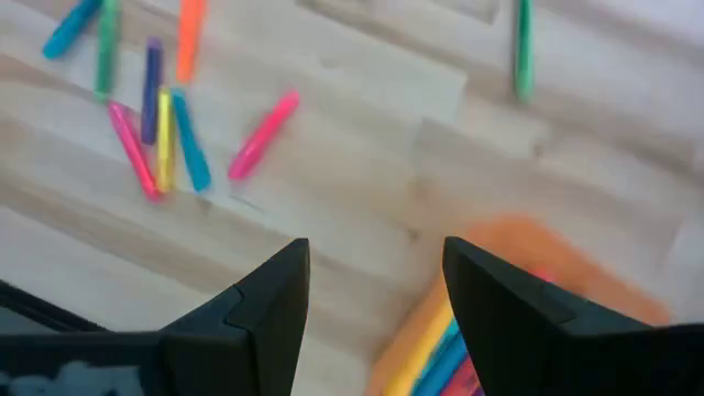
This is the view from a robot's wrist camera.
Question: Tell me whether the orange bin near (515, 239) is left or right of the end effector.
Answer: Confirmed: right.

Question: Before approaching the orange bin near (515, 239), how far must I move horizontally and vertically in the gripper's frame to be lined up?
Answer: It's 12.0 centimeters to the right and 7.6 centimeters down.

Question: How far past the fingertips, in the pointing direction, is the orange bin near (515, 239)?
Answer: I'd say 15.8 centimeters.

